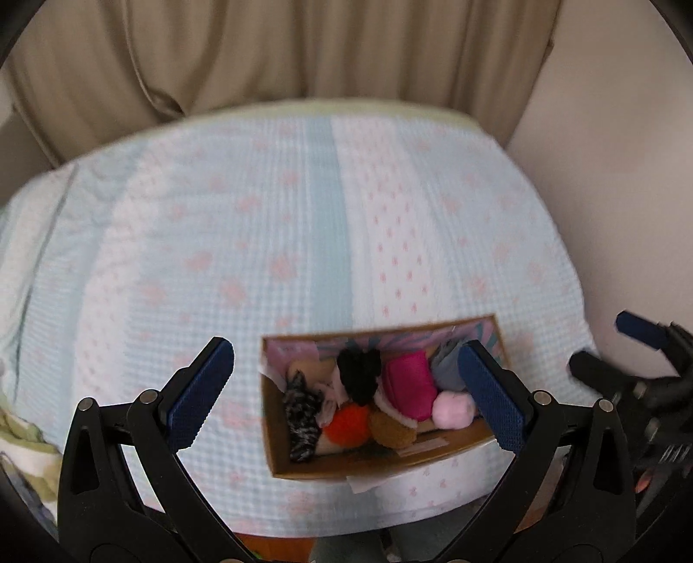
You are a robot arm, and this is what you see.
If I'm looking through this camera, how far away is the brown pompom, in inches? A rough figure will do.
=> It's about 11 inches away.
Pick the nearer of the spot at [266, 217] and the magenta pouch.
=> That's the magenta pouch.
depth from camera for the spot at [371, 441]
[inches] A rough figure will do.
=> Close to 12 inches.
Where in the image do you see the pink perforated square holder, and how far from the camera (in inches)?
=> I don't see any pink perforated square holder in this image.
Which of these two is further from the camera: the spot at [313, 180], the spot at [304, 307]?
=> The spot at [313, 180], it's more distant.
At which pixel can you see the orange pompom, and how far away, in inches?
=> [347, 427], 11 inches
